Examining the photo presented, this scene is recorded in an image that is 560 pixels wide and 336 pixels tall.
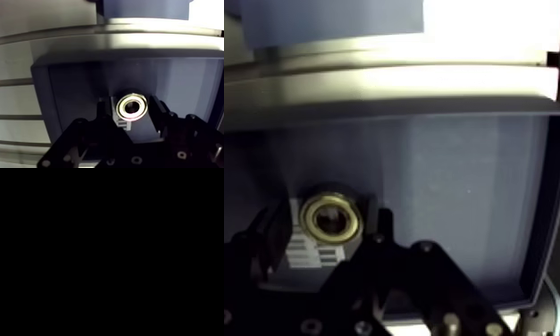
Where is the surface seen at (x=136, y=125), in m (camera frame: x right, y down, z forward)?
(0.029, 0.050, 0.202)

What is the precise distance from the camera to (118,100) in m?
0.17

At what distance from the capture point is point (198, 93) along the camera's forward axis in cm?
19.0

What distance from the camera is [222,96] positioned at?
0.582ft

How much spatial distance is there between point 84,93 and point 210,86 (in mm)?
152

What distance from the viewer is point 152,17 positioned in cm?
12.9

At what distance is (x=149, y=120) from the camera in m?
0.20

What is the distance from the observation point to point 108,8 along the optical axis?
12.4 centimetres

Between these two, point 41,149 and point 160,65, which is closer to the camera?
point 160,65

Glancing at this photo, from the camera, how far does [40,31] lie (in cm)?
15.3

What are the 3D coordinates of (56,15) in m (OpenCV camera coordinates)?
(-0.051, -0.064, 0.144)

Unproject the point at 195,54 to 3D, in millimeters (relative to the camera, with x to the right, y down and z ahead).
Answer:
(82, -29, 153)

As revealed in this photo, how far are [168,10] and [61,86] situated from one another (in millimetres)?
125

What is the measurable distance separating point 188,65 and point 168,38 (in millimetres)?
38

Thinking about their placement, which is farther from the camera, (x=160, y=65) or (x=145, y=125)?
(x=145, y=125)

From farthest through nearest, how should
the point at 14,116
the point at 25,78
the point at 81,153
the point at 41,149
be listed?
1. the point at 41,149
2. the point at 14,116
3. the point at 25,78
4. the point at 81,153

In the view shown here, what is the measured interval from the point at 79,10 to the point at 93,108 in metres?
0.10

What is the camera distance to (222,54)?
0.507 ft

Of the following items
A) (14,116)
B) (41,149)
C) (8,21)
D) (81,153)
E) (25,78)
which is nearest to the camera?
(81,153)

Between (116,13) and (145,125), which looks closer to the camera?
(116,13)

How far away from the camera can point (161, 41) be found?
0.542 ft

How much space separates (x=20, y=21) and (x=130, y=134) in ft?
0.59

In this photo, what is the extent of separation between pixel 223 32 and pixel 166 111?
126 mm
